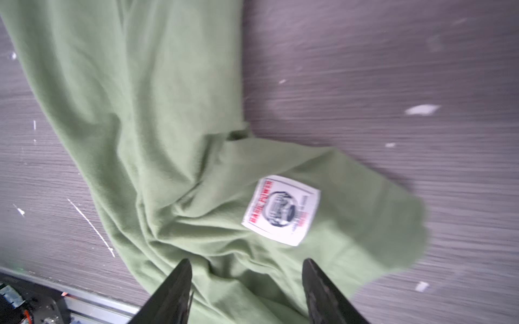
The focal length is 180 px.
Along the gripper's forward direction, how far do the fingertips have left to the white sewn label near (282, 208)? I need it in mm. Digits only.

32

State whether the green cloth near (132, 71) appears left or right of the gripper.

left

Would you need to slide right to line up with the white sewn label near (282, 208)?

yes

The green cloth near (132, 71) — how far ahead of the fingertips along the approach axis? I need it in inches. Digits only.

2.4

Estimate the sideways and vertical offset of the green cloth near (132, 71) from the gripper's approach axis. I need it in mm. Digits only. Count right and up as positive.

[-70, 84]

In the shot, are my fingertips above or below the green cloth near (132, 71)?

below

